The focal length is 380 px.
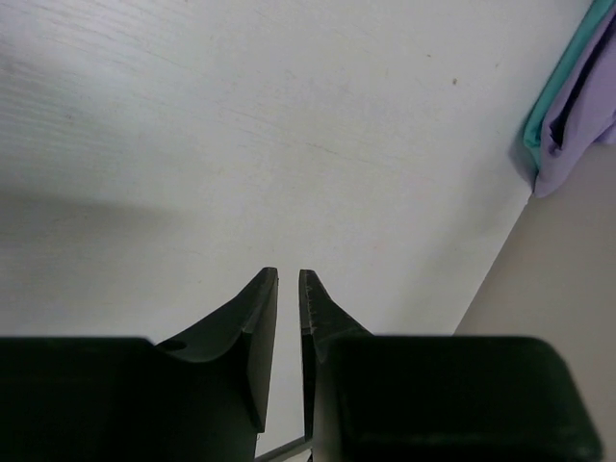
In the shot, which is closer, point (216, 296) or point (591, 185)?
point (216, 296)

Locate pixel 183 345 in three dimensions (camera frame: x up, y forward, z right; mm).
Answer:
(-22, 75, -23)

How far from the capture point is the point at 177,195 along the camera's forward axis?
23.4 centimetres

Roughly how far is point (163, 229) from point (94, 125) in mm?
74

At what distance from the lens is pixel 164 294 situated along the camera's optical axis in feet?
0.861

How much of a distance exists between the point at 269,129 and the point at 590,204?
24.69 inches

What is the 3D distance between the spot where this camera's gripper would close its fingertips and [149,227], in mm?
122

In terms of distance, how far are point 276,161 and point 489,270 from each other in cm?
58.8

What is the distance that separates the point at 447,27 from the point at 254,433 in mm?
342

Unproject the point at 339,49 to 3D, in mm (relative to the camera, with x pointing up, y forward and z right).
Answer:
(127, 258, 27)

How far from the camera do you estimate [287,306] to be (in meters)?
0.359

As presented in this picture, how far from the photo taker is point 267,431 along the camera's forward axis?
0.451m

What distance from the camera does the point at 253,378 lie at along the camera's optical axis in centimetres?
9.0

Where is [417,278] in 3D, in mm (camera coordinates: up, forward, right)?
(-60, 513, 158)

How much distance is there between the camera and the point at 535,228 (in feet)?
2.195

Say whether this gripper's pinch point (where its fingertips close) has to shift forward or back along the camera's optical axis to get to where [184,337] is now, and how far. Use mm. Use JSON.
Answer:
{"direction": "back", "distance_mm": 68}

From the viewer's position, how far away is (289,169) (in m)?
0.281

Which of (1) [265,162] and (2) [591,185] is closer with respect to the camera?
(1) [265,162]

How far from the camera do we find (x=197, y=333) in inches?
3.26

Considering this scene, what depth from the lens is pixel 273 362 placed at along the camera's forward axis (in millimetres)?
388

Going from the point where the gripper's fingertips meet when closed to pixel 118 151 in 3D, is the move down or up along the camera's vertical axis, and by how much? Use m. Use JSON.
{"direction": "up", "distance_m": 0.061}

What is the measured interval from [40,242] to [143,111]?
0.088 m

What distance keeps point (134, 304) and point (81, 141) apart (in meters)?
0.113

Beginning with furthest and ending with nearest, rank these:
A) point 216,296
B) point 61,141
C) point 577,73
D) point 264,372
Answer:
point 577,73, point 216,296, point 61,141, point 264,372

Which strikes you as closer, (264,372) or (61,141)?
(264,372)

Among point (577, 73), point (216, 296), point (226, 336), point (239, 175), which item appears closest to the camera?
point (226, 336)

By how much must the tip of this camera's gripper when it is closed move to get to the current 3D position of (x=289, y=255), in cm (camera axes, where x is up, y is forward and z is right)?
(-0.1, 17.6, -0.5)
